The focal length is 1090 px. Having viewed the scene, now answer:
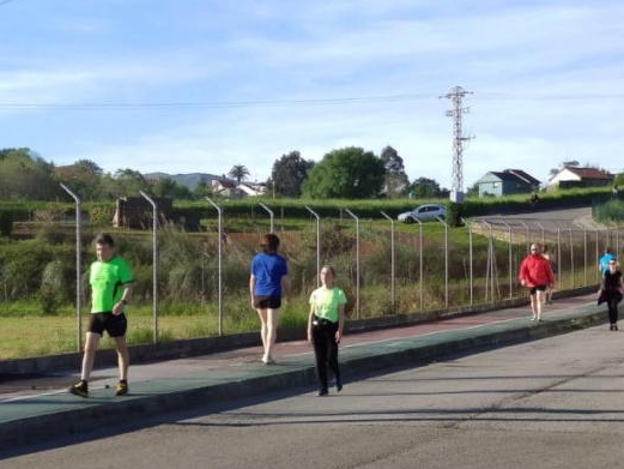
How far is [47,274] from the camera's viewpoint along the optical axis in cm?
2908

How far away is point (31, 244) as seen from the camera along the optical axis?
31978 mm

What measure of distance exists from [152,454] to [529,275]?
14566mm

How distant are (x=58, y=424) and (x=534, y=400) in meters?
4.99

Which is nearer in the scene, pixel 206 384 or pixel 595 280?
pixel 206 384

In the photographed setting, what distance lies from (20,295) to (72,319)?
4.30 meters

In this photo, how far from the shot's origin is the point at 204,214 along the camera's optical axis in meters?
53.4

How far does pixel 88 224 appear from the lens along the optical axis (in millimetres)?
35546

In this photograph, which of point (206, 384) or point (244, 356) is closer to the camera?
point (206, 384)

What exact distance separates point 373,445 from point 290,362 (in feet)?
19.2

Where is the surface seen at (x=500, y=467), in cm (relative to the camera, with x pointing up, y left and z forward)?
(-175, -142, 814)

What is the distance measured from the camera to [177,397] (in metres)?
11.8

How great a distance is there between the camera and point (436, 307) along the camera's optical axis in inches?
1015

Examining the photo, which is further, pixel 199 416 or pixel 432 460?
pixel 199 416

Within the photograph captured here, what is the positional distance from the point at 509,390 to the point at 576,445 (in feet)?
11.4

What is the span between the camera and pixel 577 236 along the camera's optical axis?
2158 inches

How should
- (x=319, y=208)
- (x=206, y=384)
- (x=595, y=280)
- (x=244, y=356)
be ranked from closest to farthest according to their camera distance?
(x=206, y=384)
(x=244, y=356)
(x=595, y=280)
(x=319, y=208)

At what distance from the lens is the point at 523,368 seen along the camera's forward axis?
48.8ft

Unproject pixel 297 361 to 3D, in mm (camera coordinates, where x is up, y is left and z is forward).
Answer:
(-1751, 197, 14996)

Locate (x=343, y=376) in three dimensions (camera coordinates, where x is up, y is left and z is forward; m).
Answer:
(-1.90, -0.42, 14.60)

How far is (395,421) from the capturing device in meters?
10.4

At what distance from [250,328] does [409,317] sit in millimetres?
5009

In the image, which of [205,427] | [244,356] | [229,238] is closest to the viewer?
[205,427]
